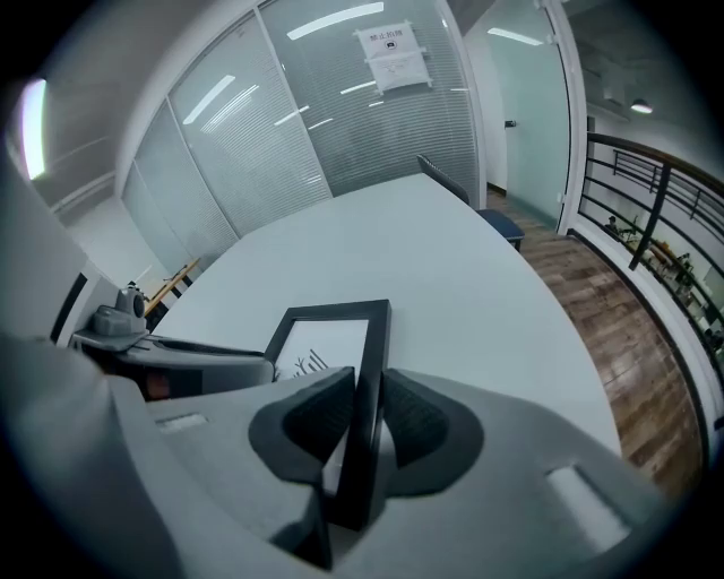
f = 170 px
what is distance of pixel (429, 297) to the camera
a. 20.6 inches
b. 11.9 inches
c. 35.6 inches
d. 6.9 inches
d.
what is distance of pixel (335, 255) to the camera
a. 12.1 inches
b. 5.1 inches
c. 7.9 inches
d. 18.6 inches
a.
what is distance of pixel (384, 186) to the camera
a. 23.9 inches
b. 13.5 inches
a.
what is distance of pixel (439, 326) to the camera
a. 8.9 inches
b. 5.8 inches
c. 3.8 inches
b.
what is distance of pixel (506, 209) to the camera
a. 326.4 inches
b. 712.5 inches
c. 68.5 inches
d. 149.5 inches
c.
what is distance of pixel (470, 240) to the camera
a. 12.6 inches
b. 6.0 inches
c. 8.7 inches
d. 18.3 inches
c.
